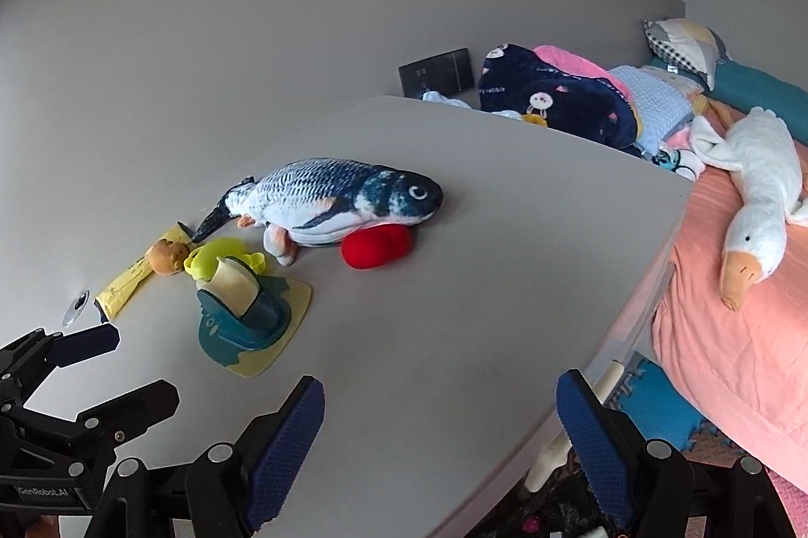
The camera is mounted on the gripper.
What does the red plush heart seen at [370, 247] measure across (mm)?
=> Roughly 25 mm
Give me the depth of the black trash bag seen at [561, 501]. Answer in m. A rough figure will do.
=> Roughly 0.67 m
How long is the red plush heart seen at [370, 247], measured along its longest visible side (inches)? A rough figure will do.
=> Roughly 2 in
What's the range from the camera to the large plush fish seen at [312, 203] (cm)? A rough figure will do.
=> Roughly 24 cm
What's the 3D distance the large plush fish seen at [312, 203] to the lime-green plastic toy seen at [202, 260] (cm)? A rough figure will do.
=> Roughly 10 cm
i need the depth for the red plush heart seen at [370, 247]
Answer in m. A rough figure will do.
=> Roughly 0.22 m
